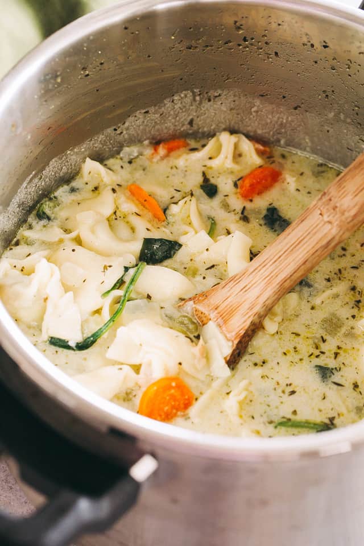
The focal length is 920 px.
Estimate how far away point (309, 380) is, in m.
0.452
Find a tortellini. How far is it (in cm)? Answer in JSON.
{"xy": [153, 349], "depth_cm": 44.3}
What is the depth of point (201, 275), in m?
0.498
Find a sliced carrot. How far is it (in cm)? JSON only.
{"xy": [165, 399], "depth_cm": 42.9}
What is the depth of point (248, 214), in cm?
53.2
